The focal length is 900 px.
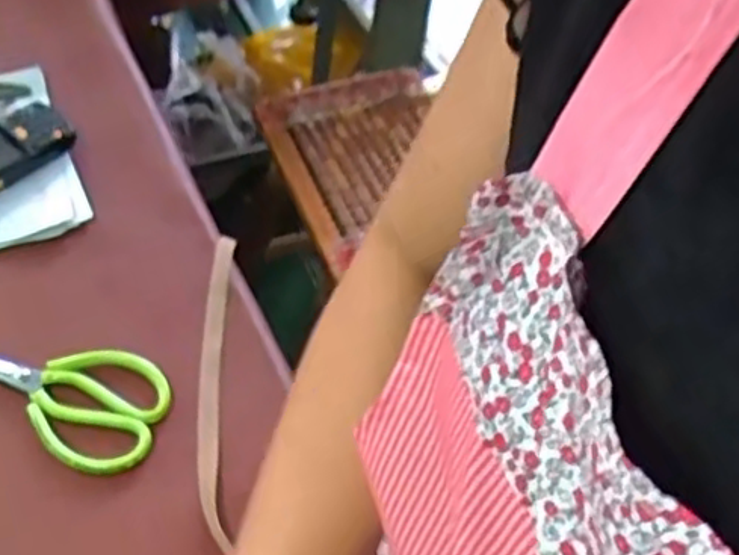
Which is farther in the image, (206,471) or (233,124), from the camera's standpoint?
(233,124)

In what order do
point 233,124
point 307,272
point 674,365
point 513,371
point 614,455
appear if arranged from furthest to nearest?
point 233,124 → point 307,272 → point 513,371 → point 674,365 → point 614,455

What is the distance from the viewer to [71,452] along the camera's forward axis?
2.190ft

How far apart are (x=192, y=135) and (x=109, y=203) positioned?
0.972 m

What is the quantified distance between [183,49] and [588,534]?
2126 mm

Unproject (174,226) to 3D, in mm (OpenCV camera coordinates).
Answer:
(-179, -47, 816)

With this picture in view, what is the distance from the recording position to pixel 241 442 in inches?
26.54

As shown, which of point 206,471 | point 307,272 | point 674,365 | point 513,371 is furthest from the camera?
point 307,272

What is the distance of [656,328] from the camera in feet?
0.708

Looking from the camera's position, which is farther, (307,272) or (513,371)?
(307,272)

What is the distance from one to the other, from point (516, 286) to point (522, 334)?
1.3 cm

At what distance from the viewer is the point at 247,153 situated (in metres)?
1.750

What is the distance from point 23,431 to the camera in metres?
0.678

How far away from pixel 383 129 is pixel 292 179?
0.496ft

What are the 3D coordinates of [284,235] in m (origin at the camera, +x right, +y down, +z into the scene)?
(-0.138, -0.068, 1.459)

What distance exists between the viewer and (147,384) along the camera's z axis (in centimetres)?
71.4

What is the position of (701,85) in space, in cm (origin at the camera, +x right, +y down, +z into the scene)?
(7.2, -4.2, 21.2)

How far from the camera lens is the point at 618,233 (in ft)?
0.732

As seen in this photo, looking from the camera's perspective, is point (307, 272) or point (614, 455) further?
point (307, 272)

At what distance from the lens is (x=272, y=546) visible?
380 millimetres

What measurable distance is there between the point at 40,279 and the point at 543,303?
0.636 m

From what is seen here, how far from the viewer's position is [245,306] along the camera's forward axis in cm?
77.3

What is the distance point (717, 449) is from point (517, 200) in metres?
0.076
